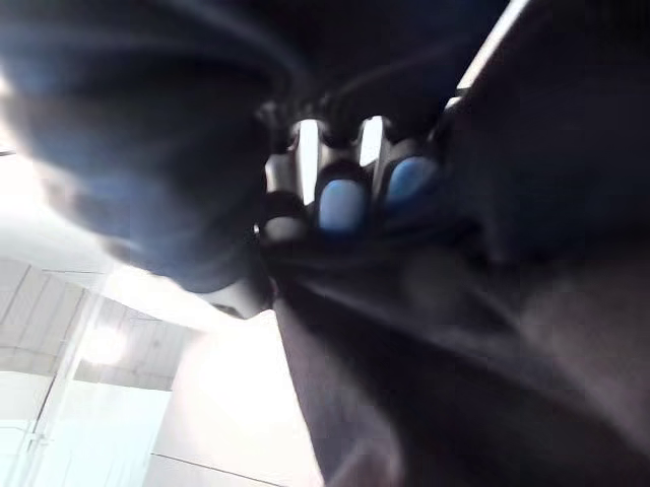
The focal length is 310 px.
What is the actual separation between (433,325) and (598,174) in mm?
57

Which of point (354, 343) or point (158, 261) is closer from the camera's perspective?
point (158, 261)

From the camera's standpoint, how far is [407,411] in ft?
0.262

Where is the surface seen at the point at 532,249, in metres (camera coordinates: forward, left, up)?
(0.085, -0.060, 0.002)

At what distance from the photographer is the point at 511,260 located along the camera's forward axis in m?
0.089

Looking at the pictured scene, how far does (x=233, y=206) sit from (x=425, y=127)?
5.3cm

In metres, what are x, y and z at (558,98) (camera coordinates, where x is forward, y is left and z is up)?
(0.071, -0.056, 0.037)

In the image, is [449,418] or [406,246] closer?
[449,418]

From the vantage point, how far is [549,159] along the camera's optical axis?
0.077 metres

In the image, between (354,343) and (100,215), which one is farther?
(354,343)

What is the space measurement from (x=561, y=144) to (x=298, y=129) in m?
0.065

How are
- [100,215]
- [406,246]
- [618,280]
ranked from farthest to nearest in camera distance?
[406,246] > [618,280] > [100,215]

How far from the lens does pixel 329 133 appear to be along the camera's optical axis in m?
0.080

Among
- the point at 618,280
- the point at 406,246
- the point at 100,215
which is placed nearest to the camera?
the point at 100,215

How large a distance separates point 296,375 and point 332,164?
69 mm

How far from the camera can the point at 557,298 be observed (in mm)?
79

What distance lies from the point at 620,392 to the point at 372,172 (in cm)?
8.1

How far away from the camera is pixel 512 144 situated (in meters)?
0.078

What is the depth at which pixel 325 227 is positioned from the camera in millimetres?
99

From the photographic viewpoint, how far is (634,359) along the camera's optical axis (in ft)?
0.213

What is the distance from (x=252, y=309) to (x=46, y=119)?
0.068 meters

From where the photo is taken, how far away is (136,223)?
0.053 m

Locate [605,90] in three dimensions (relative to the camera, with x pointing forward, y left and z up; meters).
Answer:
(0.067, -0.065, 0.037)
